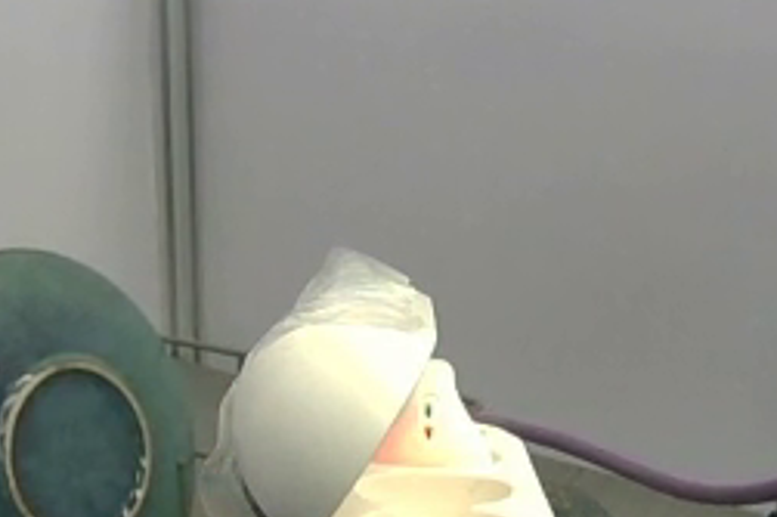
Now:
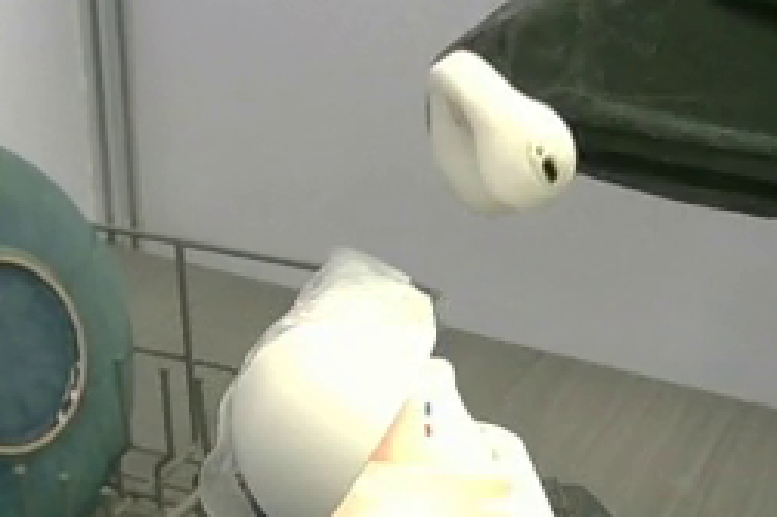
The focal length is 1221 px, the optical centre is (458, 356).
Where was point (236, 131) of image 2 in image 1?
[296, 253]
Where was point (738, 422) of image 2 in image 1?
out of view
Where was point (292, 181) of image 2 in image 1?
hidden
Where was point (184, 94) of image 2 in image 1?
[248, 218]
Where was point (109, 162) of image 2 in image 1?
[176, 281]
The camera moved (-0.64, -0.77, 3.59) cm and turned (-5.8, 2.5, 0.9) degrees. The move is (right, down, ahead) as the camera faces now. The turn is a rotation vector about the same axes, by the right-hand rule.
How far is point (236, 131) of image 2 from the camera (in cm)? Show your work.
In image 1: (296, 253)
Lens distortion: small
Corrected for the turn = (296, 253) rotated by (5.8, -2.5, -0.9) degrees = (236, 129)
Parallax in y = 129 - 131 = -2 px, too small to triangulate
Depth by eye ≈ 96.3 cm
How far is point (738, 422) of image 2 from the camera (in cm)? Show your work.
In image 1: out of view, so can't triangulate
Depth by eye ≈ 81.1 cm
